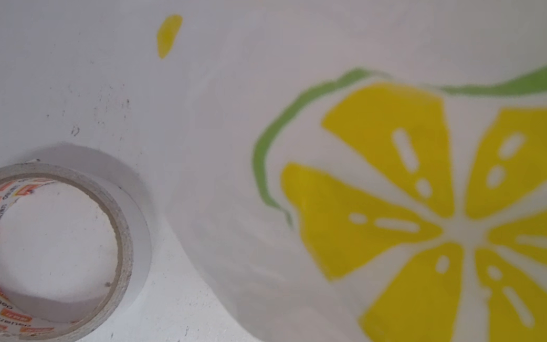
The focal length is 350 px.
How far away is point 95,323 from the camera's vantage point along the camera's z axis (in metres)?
0.211

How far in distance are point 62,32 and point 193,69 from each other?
0.249 feet

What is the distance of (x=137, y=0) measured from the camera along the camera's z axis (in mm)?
253

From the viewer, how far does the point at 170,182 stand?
23.8cm

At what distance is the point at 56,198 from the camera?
0.239 metres

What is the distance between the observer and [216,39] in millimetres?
248

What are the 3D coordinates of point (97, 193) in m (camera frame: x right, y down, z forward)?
(-0.091, 0.014, 0.216)

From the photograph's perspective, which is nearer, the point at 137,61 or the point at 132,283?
the point at 132,283

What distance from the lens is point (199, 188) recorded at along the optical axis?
232 mm

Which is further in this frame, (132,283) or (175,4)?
(175,4)

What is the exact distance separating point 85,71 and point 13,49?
39mm

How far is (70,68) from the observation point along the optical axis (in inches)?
9.83

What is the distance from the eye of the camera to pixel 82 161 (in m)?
0.242

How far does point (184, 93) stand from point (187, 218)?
0.074 metres

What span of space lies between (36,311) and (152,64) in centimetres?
15.3

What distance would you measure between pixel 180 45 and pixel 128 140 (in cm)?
6.5

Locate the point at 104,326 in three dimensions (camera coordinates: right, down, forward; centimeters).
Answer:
(-10.0, 9.0, 23.2)

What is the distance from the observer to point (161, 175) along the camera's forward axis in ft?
0.787

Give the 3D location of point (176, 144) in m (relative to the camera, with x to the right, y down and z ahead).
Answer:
(-0.057, -0.013, 0.241)

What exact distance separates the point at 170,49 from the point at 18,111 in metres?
0.092
